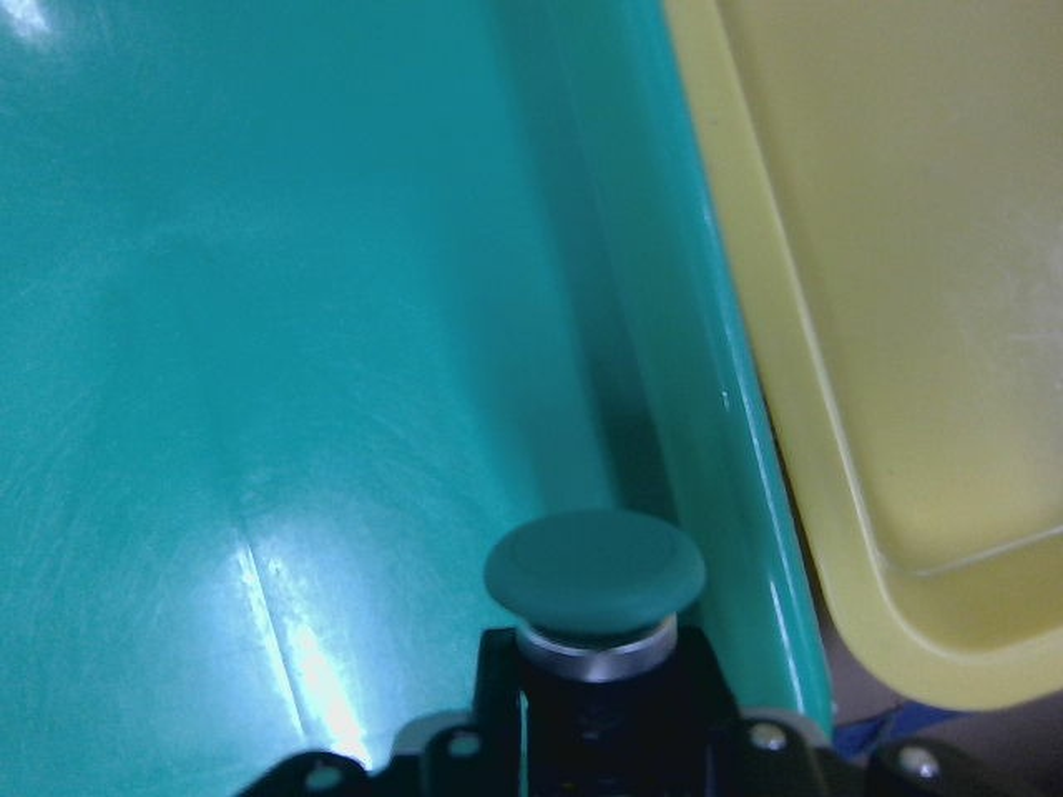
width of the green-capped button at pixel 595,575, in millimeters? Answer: 40 millimeters
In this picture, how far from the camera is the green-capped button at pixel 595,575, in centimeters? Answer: 13.6 centimeters
